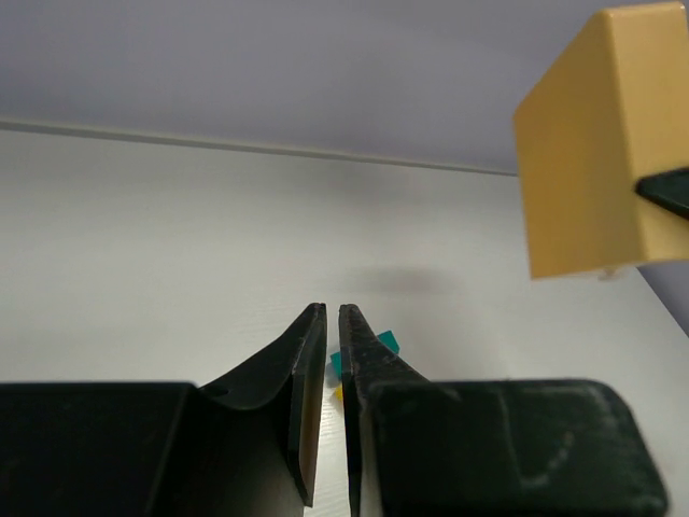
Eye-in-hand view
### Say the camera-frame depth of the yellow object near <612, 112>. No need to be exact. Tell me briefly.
About 32 cm from the camera.

